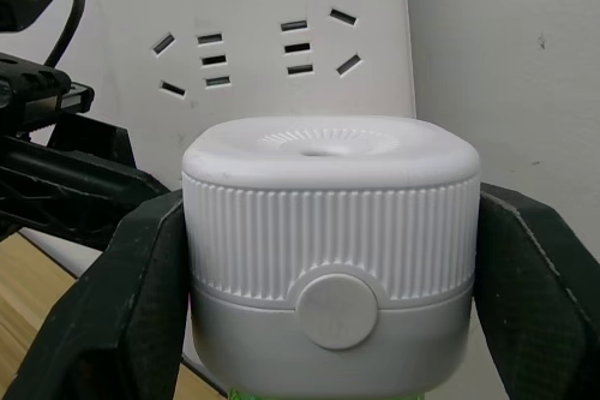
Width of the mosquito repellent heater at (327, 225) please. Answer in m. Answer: 0.050
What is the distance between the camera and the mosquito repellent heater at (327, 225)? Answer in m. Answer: 0.073
